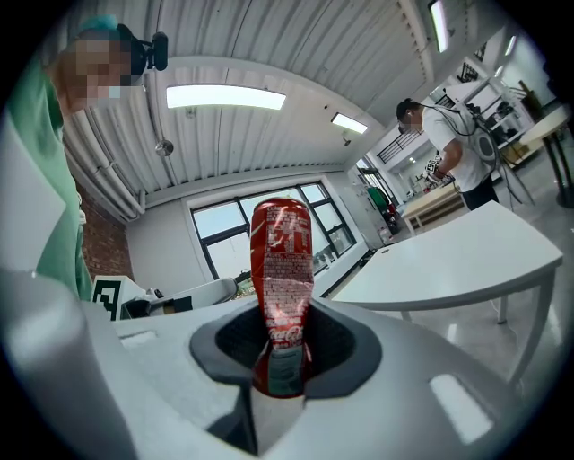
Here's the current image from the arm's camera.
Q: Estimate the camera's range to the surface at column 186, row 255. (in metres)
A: That's 1.654 metres.
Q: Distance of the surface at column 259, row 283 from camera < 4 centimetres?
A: nope
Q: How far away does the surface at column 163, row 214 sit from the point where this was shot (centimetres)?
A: 167.5 centimetres, roughly.
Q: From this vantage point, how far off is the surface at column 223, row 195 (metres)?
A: Depth: 2.307 metres.
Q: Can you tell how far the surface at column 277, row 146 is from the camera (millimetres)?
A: The surface at column 277, row 146 sits about 2229 millimetres away.
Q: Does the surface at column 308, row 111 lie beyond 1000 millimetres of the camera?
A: yep
